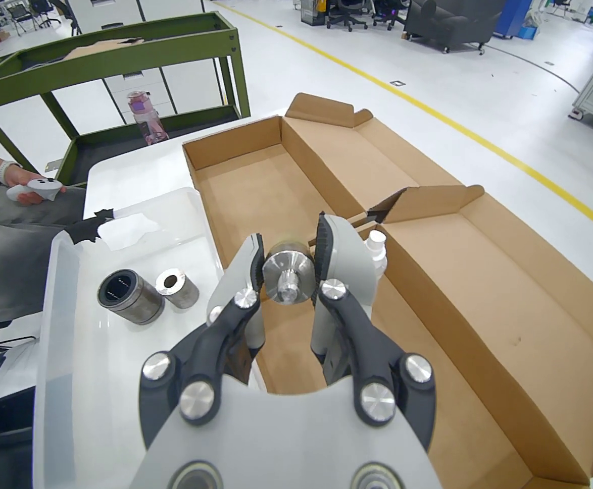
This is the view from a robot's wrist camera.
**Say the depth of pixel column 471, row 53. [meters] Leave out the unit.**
2.727

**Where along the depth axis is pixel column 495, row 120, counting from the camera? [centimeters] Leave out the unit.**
176.2

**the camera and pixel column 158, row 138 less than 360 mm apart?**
no

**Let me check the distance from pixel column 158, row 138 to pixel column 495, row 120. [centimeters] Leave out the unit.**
235.1

